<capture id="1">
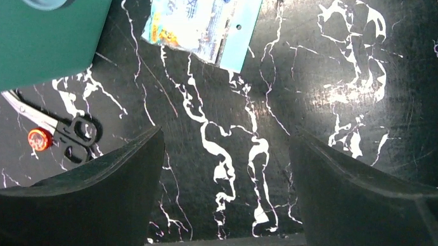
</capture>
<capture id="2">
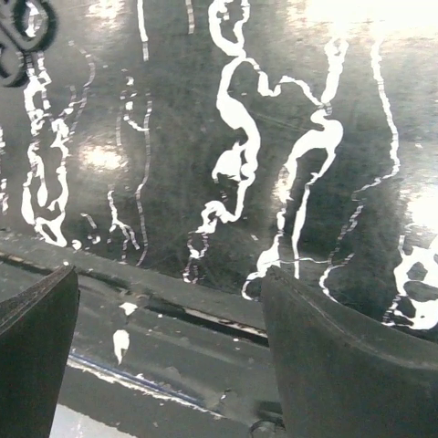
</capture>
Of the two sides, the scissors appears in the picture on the left.
